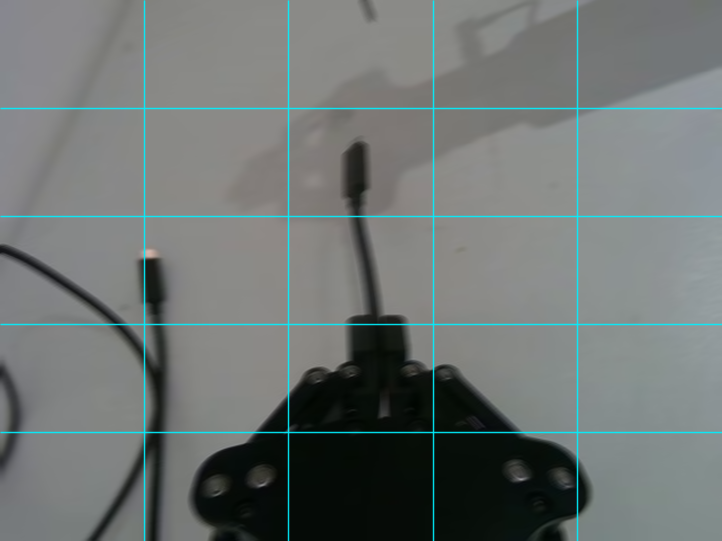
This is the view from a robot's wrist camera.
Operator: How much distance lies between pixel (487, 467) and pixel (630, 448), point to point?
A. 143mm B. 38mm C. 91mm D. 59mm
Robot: C
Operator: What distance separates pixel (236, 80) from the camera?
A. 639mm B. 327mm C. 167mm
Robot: B
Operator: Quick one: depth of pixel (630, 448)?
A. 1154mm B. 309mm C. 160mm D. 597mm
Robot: C
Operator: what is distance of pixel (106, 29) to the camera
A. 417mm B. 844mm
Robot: A
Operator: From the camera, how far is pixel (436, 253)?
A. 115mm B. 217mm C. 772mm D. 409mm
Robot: B
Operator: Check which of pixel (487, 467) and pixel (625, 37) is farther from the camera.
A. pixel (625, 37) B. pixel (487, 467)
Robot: A
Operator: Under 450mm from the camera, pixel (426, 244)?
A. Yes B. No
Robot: A
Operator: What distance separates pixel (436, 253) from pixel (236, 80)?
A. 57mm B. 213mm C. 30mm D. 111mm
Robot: B
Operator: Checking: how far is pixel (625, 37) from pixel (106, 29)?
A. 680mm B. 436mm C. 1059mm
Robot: B
